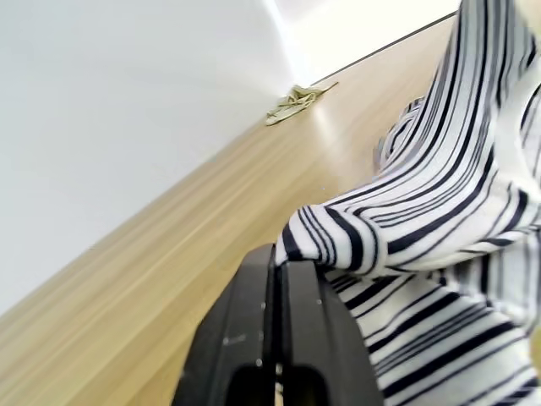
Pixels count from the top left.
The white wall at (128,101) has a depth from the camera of 62 cm.
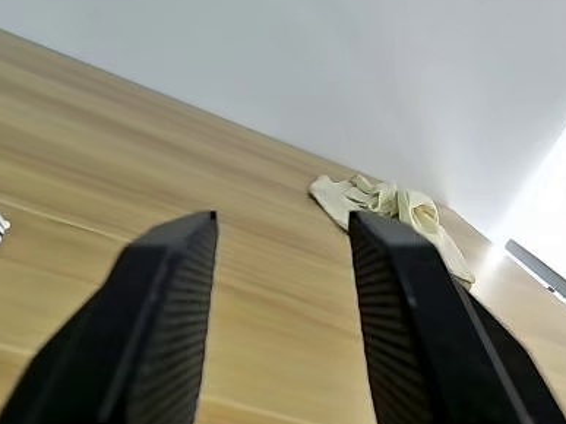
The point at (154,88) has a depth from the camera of 67 cm.
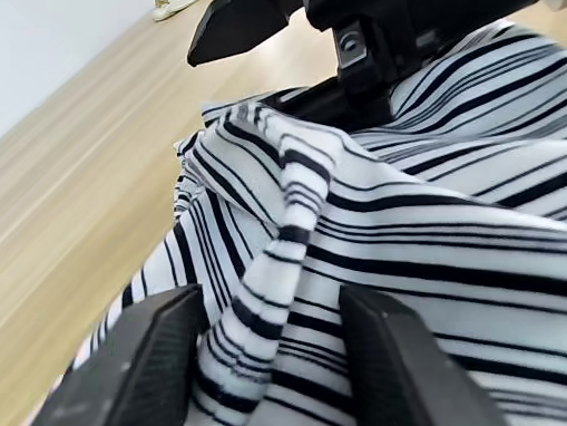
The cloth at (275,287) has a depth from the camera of 9 cm.
